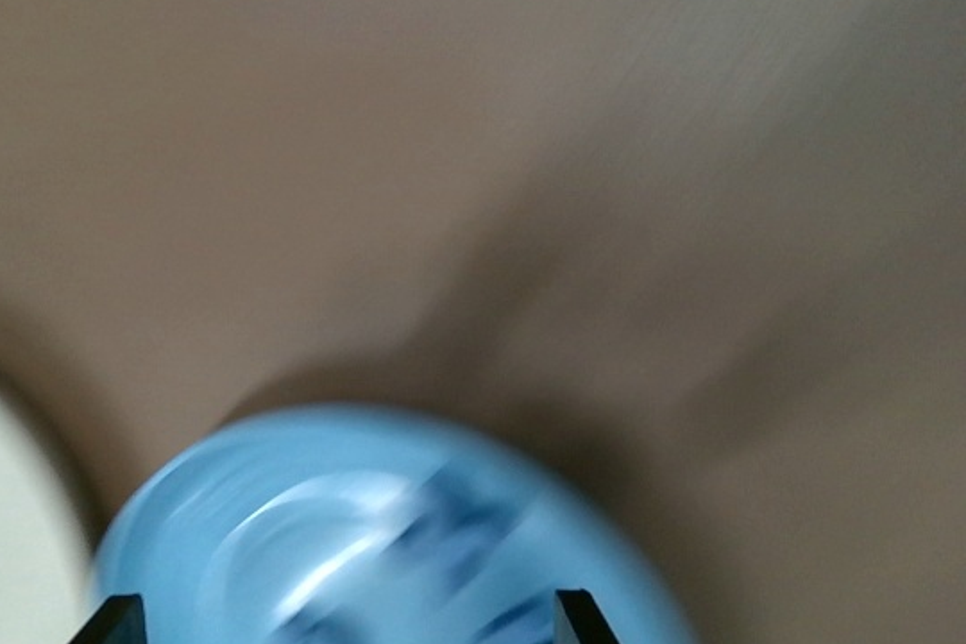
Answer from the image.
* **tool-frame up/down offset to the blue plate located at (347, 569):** 2.1cm down
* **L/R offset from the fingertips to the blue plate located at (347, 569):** 0.5cm left
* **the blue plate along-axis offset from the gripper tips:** 6.4cm
